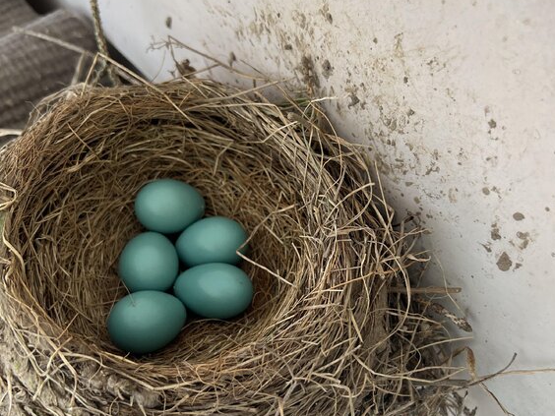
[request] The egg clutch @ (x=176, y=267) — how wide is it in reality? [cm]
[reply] Around 5 cm, I'd say.
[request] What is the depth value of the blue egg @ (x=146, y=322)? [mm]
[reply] That's 347 mm.
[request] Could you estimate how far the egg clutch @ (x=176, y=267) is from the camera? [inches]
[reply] Somewhere near 15 in.
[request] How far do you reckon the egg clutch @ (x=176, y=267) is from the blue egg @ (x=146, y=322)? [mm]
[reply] It's about 30 mm.
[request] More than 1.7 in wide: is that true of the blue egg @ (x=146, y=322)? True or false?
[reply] False
